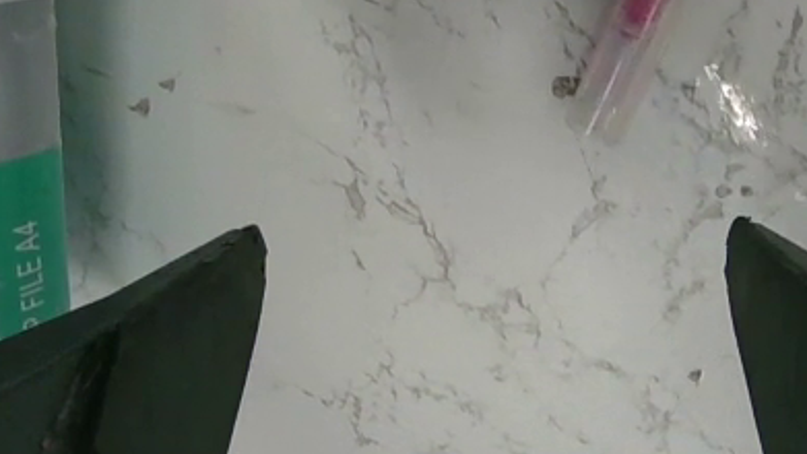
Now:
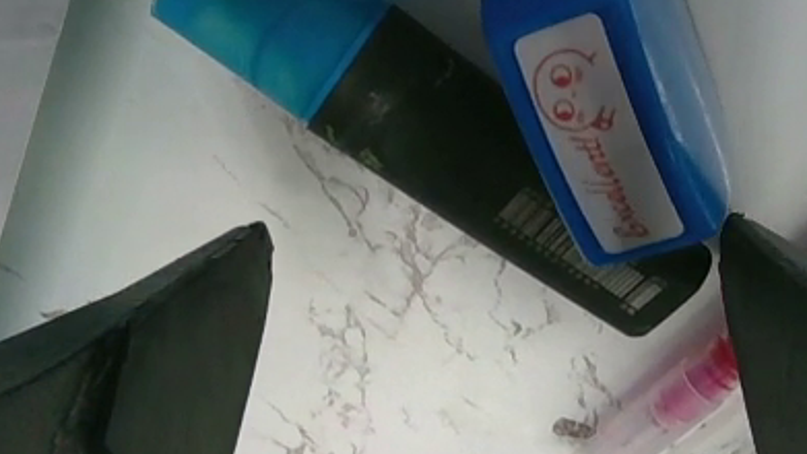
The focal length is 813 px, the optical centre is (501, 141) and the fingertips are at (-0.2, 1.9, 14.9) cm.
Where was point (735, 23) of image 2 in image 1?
out of view
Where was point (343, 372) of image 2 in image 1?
[365, 87]
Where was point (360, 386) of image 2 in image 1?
[382, 98]
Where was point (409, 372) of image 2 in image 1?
[417, 68]
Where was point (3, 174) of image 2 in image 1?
out of view
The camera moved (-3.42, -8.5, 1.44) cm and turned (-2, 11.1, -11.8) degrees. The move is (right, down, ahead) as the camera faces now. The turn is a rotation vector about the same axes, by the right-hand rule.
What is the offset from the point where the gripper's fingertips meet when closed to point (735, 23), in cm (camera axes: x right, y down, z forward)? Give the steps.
In image 1: out of view, so can't triangulate
Depth by eye: about 13.4 cm
Right of the camera = (x - centre x) * depth / focal length = (735 - 501) * 13.4 / 813 = 3.9 cm
Down from the camera = (y - centre y) * depth / focal length = (23 - 141) * 13.4 / 813 = -1.9 cm
From the fingertips = (right, down, depth) - fingertips = (3.9, -1.9, 13.4) - (-0.2, 1.9, 14.9) = (4.1, -3.8, -1.5) cm
Would the fingertips close on that exact spot? no
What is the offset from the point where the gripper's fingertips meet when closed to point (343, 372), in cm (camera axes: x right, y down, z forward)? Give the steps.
In image 1: (365, 87)
Lens distortion: small
With the camera's turn undone = (365, 87) rotated by (2, -11.1, 11.8) degrees = (214, 10)
Parallax in y = 10 - 372 = -362 px
Pixels from centre = 10 - 141 = -131 px
Depth = (focal length * move down - pixels from centre * move ahead) / parallax = (813 * (-8.5) - (-131) * 1.44) / (-362) = (-6910.5 - (-188.64)) / (-362) = -6721.86 / (-362) = 18.6 cm
Right of the camera = (x - centre x) * depth / focal length = (343 - 501) * 18.6 / 813 = -3.6 cm
Down from the camera = (y - centre y) * depth / focal length = (372 - 141) * 18.6 / 813 = 5.3 cm
From the fingertips = (right, down, depth) - fingertips = (-3.6, 5.3, 18.6) - (-0.2, 1.9, 14.9) = (-3.4, 3.4, 3.7) cm
Would the fingertips close on that exact spot? no
